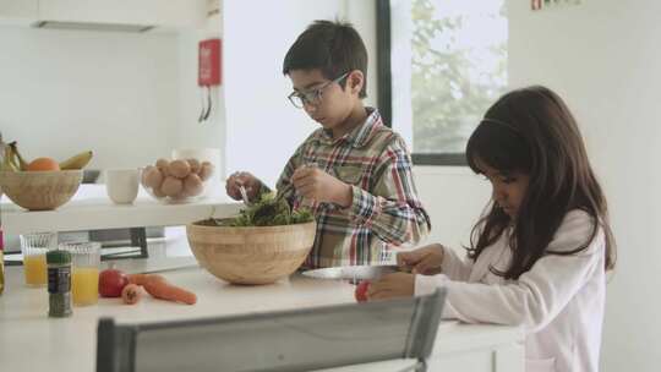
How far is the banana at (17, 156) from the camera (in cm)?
163.5
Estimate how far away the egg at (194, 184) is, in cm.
184.9
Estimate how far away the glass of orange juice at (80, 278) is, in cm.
137.3
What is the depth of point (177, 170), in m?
1.846
